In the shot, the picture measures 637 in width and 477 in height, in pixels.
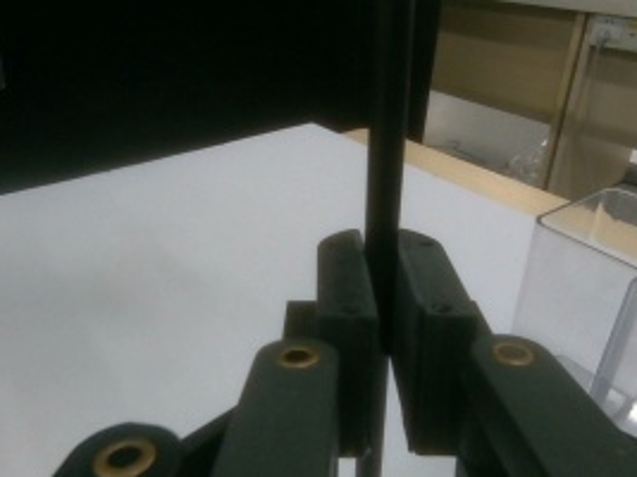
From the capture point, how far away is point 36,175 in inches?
28.79

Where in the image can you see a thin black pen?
(385, 132)

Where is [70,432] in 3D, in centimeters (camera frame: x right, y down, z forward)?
(-11.5, 9.0, 24.1)

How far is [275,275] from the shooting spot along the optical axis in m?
0.35

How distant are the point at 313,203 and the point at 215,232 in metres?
0.09

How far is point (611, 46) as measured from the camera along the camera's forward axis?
54.19 inches

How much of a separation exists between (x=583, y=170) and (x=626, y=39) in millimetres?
492

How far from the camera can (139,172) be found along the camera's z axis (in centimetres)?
49.2

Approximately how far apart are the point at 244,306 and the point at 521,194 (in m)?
0.31

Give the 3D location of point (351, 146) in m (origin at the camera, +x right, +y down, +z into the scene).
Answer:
(0.036, -0.098, 0.555)

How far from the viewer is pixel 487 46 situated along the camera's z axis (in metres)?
1.67

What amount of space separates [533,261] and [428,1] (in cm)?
118.1

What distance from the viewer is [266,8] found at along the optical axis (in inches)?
36.17

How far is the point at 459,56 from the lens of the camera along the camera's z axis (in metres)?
1.76

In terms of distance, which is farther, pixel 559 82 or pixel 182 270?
pixel 559 82

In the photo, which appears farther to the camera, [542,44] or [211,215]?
[542,44]

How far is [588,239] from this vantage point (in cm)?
23.6

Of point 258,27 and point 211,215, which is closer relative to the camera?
point 211,215
